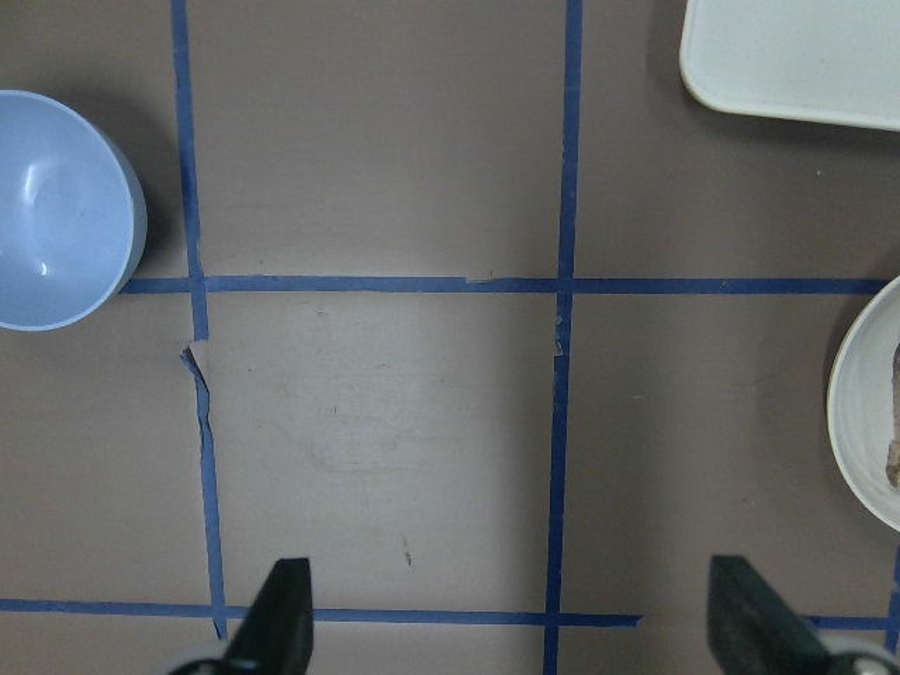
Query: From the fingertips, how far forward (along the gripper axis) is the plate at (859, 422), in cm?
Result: ~26 cm
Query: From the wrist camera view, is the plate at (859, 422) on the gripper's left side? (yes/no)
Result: no
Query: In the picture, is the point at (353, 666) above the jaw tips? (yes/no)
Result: no
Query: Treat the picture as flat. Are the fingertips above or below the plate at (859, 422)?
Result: below
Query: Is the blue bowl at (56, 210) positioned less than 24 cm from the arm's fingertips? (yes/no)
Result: no
